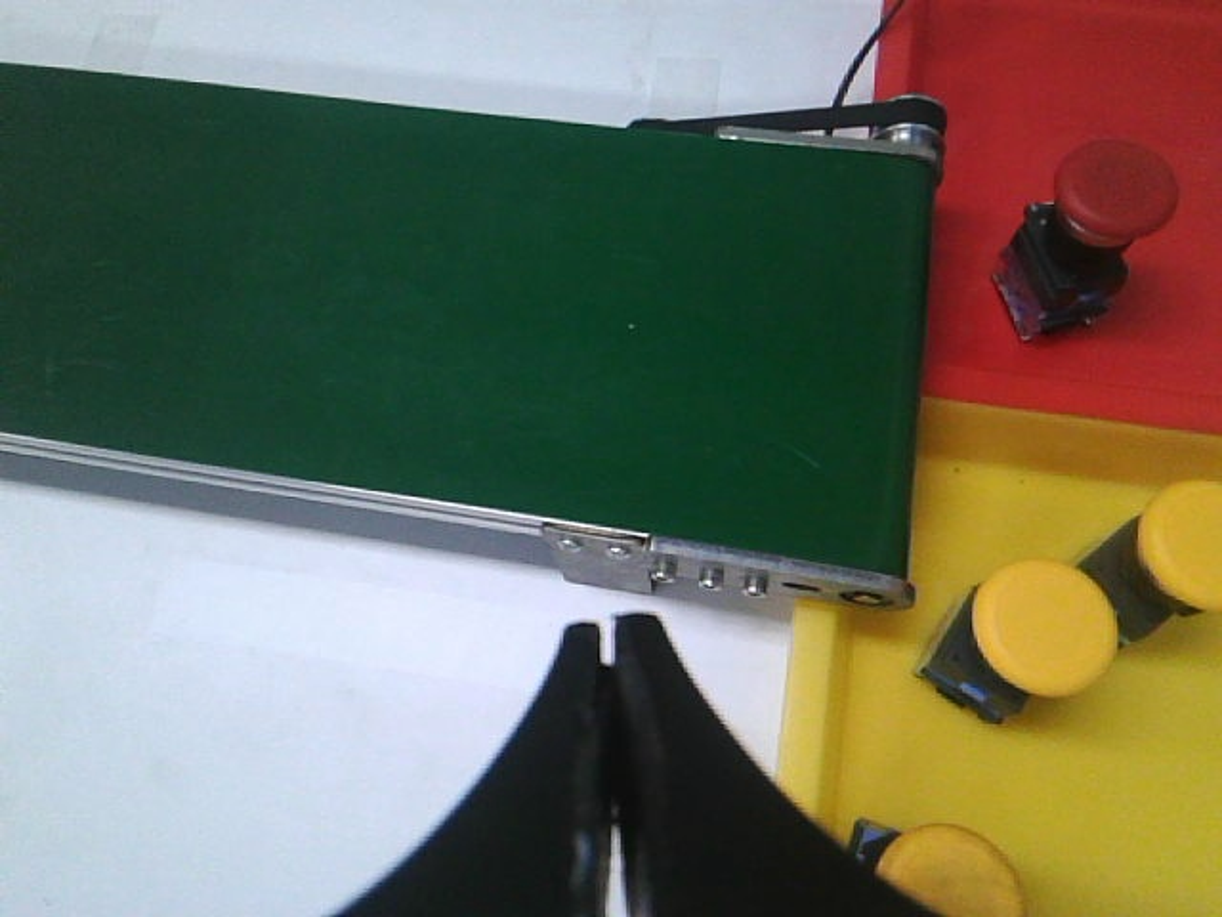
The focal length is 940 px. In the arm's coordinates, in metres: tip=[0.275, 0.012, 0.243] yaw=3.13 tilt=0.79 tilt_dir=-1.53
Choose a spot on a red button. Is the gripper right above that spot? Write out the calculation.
Red button: pixel (1117, 191)
Where the gripper would land: (665, 810)
Gap right in the picture ≈ 0.156 m
Gap up in the picture ≈ 0.181 m
Picture right, in the arm's axes = (cos(yaw), sin(yaw)) = (cos(3.13), sin(3.13)) = (-1.000, 0.012)
Picture up, in the arm's axes = (-sin(yaw), cos(yaw)) = (-0.012, -1.000)
Move = gap right * picture right + gap up * picture up = 0.156 * (-1.000, 0.012) + 0.181 * (-0.012, -1.000) = (-0.158, -0.179) m
Target = tip + move = (0.275, 0.012) + (-0.158, -0.179) = (0.117, -0.167) m
Length of the move = sqrt((-0.158)^2 + (-0.179)^2) = 0.239 m
Lined up (within 0.02 m)? 0.239 >= 0.02, so no
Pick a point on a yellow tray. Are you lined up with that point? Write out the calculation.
Yellow tray: pixel (1096, 788)
Where the gripper would land: (665, 810)
Gap right in the picture ≈ 0.143 m
Gap up in the picture ≈ 0.005 m
Picture right, in the arm's axes = (cos(yaw), sin(yaw)) = (cos(3.13), sin(3.13)) = (-1.000, 0.012)
Picture up, in the arm's axes = (-sin(yaw), cos(yaw)) = (-0.012, -1.000)
Move = gap right * picture right + gap up * picture up = 0.143 * (-1.000, 0.012) + 0.005 * (-0.012, -1.000) = (-0.143, -0.003) m
Target = tip + move = (0.275, 0.012) + (-0.143, -0.003) = (0.132, 0.009) m
Length of the move = sqrt((-0.143)^2 + (-0.003)^2) = 0.143 m
Lined up (within 0.02 m)? 0.143 >= 0.02, so no
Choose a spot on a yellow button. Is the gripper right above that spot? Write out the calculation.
Yellow button: pixel (1041, 616)
Where the gripper would land: (665, 810)
Gap right in the picture ≈ 0.107 m
Gap up in the picture ≈ 0.044 m
Picture right, in the arm's axes = (cos(yaw), sin(yaw)) = (cos(3.13), sin(3.13)) = (-1.000, 0.012)
Picture up, in the arm's axes = (-sin(yaw), cos(yaw)) = (-0.012, -1.000)
Move = gap right * picture right + gap up * picture up = 0.107 * (-1.000, 0.012) + 0.044 * (-0.012, -1.000) = (-0.108, -0.043) m
Target = tip + move = (0.275, 0.012) + (-0.108, -0.043) = (0.167, -0.031) m
Length of the move = sqrt((-0.108)^2 + (-0.043)^2) = 0.116 m
Lined up (within 0.02 m)? 0.116 >= 0.02, so no
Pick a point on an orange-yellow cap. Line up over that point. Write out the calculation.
Orange-yellow cap: pixel (940, 864)
Where the gripper would land: (665, 810)
Gap right in the picture ≈ 0.071 m
Gap up in the picture ≈ -0.018 m
Picture right, in the arm's axes = (cos(yaw), sin(yaw)) = (cos(3.13), sin(3.13)) = (-1.000, 0.012)
Picture up, in the arm's axes = (-sin(yaw), cos(yaw)) = (-0.012, -1.000)
Move = gap right * picture right + gap up * picture up = 0.071 * (-1.000, 0.012) + (-0.018) * (-0.012, -1.000) = (-0.071, 0.019) m
Target = tip + move = (0.275, 0.012) + (-0.071, 0.019) = (0.204, 0.031) m
Length of the move = sqrt((-0.071)^2 + 0.019^2) = 0.073 m
Lined up before the move (within 0.02 m)? 0.073 >= 0.02, so no
